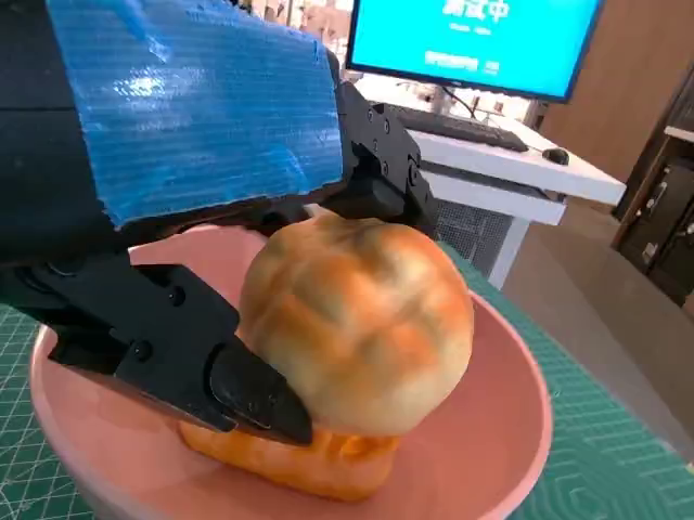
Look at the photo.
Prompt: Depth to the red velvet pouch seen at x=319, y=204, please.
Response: Not in view.

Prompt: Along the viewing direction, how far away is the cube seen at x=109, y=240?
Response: Not in the image.

Prompt: Is the spot at pixel x=676, y=137 nearer to the point the photo was taken from than the spot at pixel x=638, y=142?
Response: Yes.

Prompt: the depth at the spot at pixel x=424, y=323?
Response: Approx. 13.0 cm.

Prompt: Is there a white desk in this image?
Response: Yes.

